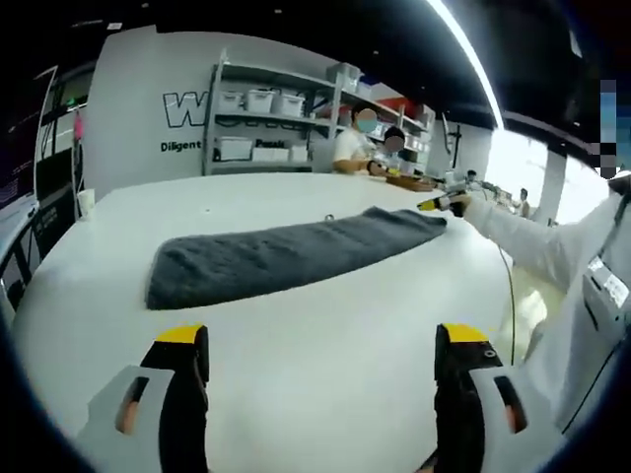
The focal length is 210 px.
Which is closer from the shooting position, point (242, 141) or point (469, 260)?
point (469, 260)

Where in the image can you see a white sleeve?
(532, 236)

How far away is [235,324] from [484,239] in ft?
2.47

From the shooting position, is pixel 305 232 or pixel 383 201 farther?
pixel 383 201

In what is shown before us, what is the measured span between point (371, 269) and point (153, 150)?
2729 mm

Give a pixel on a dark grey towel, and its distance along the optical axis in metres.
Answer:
[286, 259], 0.305 metres

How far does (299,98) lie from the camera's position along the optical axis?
6.660 ft

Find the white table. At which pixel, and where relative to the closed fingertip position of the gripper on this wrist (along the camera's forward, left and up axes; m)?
(296, 365), offset (0.034, 0.018, -0.063)

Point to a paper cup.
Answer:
[87,202]

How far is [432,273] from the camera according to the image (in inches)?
12.93

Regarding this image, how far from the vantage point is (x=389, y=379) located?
0.484ft

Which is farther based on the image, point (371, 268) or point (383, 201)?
point (383, 201)

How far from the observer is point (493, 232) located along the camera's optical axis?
42.5cm

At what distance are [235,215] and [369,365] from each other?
0.43 metres

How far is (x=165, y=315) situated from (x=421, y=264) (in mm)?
405

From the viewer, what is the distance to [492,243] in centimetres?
53.0

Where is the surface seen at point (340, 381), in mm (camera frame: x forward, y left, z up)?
(146, -18, -124)

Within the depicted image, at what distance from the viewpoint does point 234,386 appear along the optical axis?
12.6 cm

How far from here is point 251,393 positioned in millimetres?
124

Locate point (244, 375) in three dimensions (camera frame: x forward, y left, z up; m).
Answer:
(0.138, 0.063, -0.117)

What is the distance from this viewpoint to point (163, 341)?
2.83 inches
